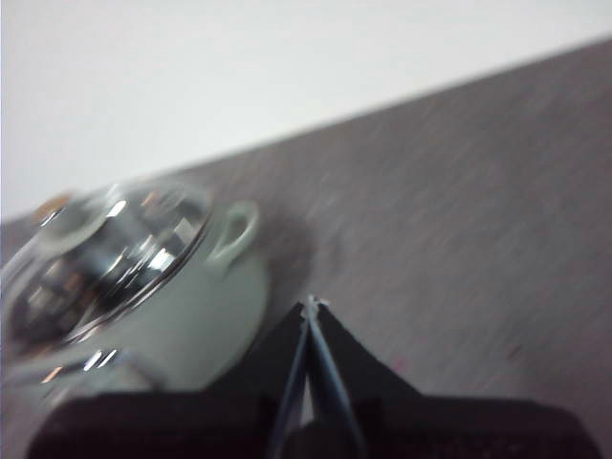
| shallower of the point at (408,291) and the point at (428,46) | the point at (408,291) |
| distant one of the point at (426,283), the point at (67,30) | the point at (67,30) |
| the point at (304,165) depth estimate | 67.7 centimetres |
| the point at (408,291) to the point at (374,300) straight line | 3.4 centimetres |
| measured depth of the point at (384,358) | 36.5 centimetres |
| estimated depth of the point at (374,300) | 41.6 centimetres |
